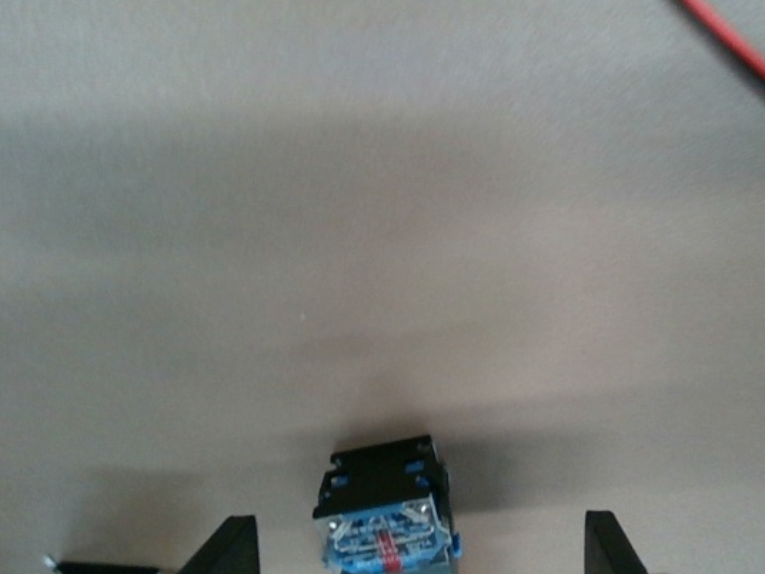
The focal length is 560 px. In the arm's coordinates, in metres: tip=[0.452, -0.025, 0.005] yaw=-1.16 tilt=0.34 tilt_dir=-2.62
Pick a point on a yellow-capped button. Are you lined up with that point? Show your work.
Yellow-capped button: at (387, 533)
Spot straight below the gripper: (425, 525)
Error right in the image ≈ -0.010 m
Error up in the image ≈ 0.008 m
Image right, in the arm's axes = (cos(yaw), sin(yaw)) = (cos(-1.16), sin(-1.16)) = (0.399, -0.917)
Image up, in the arm's axes = (-sin(yaw), cos(yaw)) = (0.917, 0.399)
Move = error right · image right + error up · image up = -0.010 · (0.399, -0.917) + 0.008 · (0.917, 0.399) = (0.003, 0.012) m
Goal = tip + move = (0.452, -0.025) + (0.003, 0.012) = (0.455, -0.013) m
Length of the move = √(0.003² + 0.012²) = 0.012 m
Lined up (within 0.02 m)? 0.012 < 0.02, so yes
